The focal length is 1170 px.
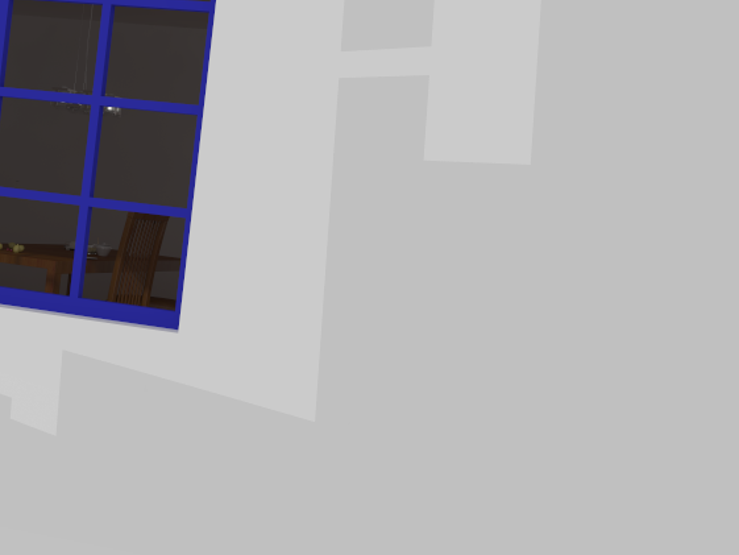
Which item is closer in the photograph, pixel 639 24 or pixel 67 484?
pixel 639 24

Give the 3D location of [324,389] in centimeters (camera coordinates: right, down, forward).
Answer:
(-14, 34, 359)

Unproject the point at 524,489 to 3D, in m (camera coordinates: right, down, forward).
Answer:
(0.45, 0.62, 3.43)

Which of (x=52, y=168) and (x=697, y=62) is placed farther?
(x=52, y=168)

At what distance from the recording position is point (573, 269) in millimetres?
3384

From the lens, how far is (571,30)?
11.1 ft

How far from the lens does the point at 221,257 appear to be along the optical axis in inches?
145

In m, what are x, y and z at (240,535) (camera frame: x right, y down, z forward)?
(-0.40, 0.80, 3.67)

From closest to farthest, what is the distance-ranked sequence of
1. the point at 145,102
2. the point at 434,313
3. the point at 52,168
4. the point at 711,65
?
the point at 711,65 < the point at 434,313 < the point at 145,102 < the point at 52,168

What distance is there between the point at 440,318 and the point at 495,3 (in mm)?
950

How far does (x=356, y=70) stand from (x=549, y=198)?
0.71 m

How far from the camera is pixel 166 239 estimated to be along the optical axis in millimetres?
9387

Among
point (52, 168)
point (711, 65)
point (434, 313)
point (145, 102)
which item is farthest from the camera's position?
point (52, 168)

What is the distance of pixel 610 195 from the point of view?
3352mm

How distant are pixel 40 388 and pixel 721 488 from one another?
7.05 feet

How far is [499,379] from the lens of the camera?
11.3ft

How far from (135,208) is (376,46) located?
0.97 metres

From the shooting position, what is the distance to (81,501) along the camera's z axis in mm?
3817

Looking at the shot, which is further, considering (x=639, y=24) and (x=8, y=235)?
(x=8, y=235)

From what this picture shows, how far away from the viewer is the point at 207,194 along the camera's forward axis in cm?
368

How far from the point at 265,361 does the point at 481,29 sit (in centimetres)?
121

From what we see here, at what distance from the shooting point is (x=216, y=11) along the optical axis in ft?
12.0

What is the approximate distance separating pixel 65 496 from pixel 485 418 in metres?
1.41
